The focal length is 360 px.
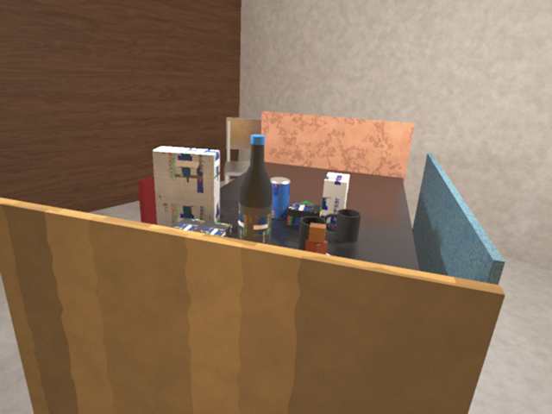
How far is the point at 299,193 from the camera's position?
4.587 feet

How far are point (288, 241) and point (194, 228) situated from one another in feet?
0.834

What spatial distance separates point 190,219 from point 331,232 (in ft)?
1.338

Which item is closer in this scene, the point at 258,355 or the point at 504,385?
the point at 258,355

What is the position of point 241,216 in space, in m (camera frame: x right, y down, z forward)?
(-0.079, 0.022, 0.805)

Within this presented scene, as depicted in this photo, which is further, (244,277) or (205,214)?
(205,214)

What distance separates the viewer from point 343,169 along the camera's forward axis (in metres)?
1.791

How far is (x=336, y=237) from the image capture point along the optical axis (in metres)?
1.009

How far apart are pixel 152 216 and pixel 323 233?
1954mm

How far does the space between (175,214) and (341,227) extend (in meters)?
0.459

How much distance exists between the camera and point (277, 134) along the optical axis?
1.830m

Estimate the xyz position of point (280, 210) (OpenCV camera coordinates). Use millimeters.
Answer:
(15, 12, 1117)

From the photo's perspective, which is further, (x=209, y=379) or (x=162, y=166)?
(x=162, y=166)

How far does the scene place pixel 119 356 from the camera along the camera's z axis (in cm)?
58.8

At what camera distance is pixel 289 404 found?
0.518 meters

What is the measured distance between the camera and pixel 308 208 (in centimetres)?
109.1

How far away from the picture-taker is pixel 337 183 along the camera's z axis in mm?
1022
